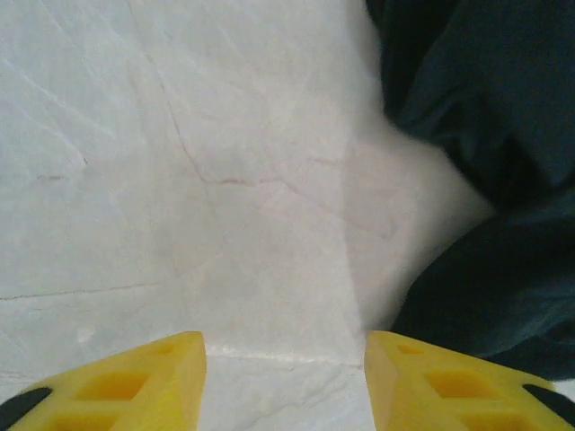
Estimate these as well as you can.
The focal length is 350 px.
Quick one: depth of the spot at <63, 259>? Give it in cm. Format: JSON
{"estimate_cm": 14.6}

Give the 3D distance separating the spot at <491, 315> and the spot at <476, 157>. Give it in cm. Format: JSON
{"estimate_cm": 7.0}

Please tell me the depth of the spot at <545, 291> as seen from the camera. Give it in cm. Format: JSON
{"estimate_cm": 14.5}

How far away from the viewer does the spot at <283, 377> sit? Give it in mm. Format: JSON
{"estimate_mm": 170}

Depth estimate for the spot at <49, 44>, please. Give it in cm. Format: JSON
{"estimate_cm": 13.7}

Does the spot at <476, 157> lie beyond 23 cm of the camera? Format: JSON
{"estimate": false}

